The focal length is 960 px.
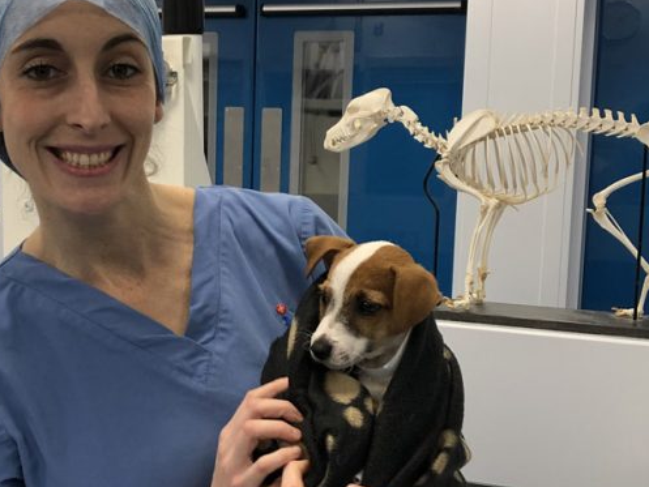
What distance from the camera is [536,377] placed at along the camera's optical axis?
1598 mm

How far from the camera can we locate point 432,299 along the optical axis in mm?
846

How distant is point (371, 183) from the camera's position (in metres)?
3.58

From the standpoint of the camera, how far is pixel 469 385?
1634 millimetres

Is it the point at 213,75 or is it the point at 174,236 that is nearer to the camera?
the point at 174,236

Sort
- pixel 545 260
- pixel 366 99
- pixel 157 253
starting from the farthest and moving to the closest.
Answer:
pixel 545 260 > pixel 366 99 > pixel 157 253

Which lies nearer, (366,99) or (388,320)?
(388,320)

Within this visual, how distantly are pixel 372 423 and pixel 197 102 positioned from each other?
1.21m

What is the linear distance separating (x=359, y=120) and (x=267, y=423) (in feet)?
4.03

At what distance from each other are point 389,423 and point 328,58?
2.84 meters

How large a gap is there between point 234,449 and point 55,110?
0.34 m

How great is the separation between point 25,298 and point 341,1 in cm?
270

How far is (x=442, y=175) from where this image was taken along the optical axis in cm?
196

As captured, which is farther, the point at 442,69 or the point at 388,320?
the point at 442,69

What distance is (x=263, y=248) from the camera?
3.59 feet

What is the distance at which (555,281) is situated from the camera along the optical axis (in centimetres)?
312

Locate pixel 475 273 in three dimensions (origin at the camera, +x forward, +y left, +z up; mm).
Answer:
(1864, -287, -57)

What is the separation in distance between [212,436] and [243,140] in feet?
9.15

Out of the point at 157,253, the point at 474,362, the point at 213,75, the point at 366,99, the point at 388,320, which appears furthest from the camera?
the point at 213,75

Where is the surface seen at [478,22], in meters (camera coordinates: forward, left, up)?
(3.14, -0.49, 0.70)

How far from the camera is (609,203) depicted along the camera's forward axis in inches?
132

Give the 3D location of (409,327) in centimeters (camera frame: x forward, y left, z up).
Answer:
(87, -8, -7)

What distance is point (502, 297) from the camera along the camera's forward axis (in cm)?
319
